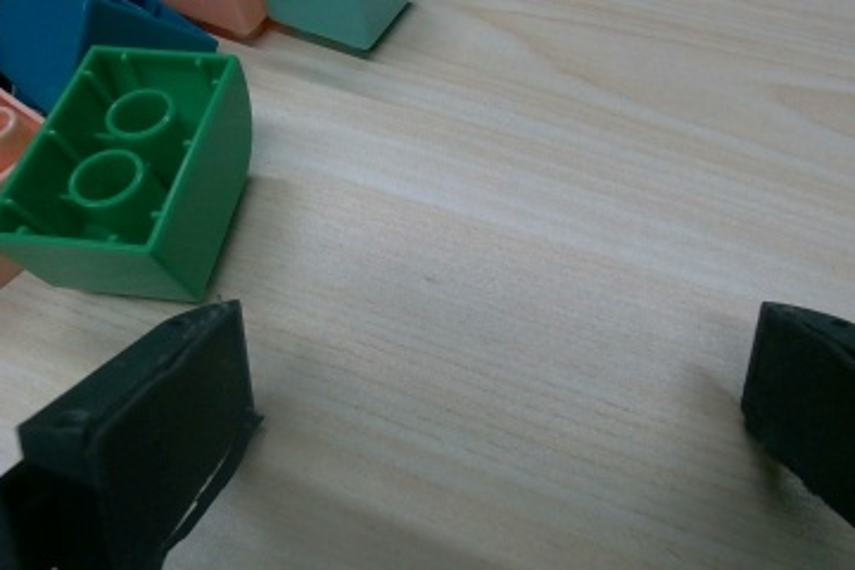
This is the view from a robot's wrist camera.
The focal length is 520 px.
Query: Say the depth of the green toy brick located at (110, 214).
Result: 9.4 cm.
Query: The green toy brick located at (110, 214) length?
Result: 5.2 cm.
